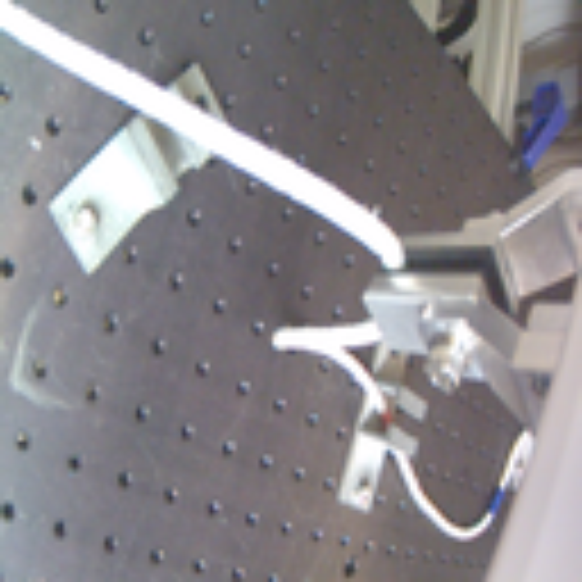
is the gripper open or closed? can't tell from this view
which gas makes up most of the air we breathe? nitrogen
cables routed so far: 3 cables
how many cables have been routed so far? 3 cables have been routed so far.
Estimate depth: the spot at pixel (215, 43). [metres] 0.227 meters
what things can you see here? there's a dark board full of holes, white cables, metal brackets, a metal fixture and something blue in the background.
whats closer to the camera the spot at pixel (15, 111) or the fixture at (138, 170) the spot at pixel (15, 111)
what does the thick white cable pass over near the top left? it passes over a bent metal bracket on the dark board.
